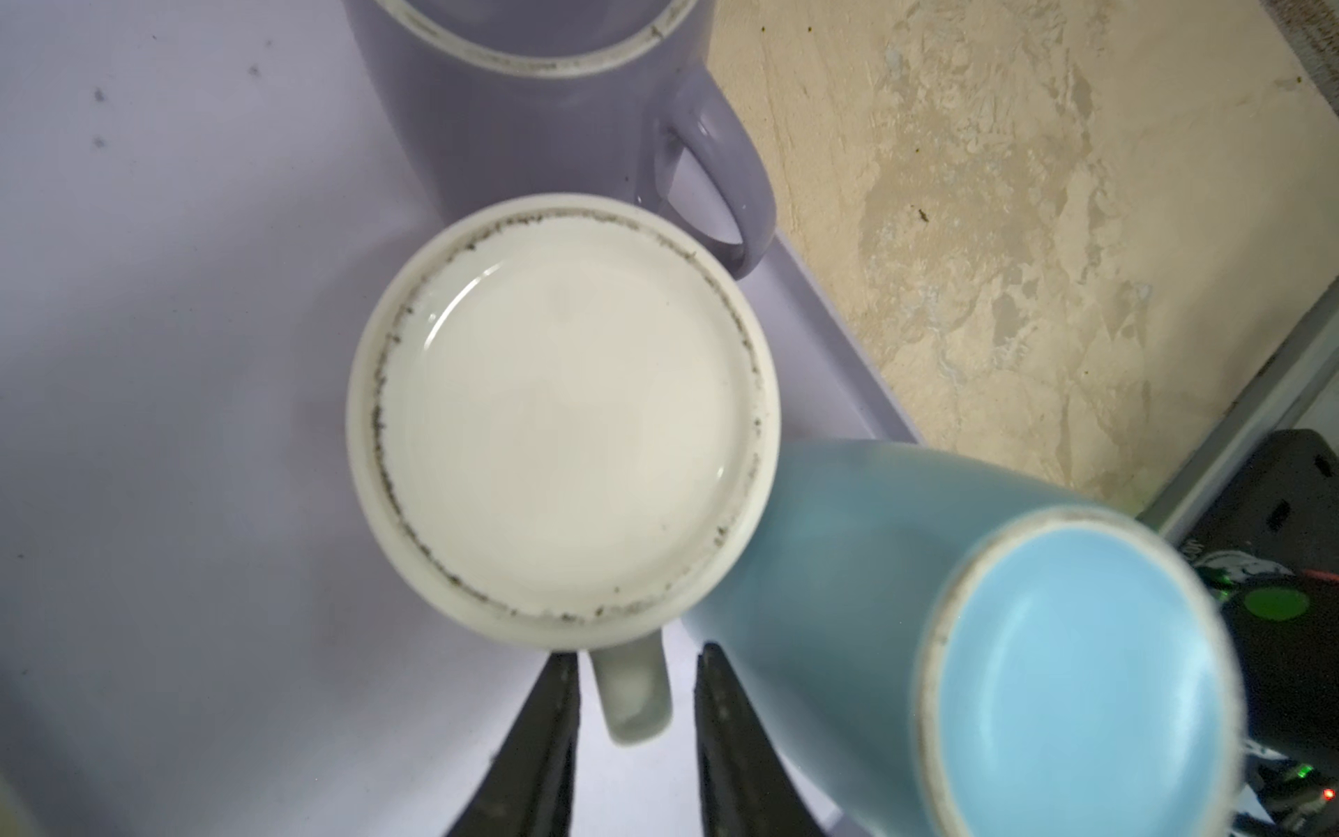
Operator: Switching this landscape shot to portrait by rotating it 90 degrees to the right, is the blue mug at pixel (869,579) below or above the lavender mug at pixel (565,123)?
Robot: below
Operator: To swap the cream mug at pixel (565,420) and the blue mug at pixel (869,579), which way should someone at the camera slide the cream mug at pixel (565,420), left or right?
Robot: right
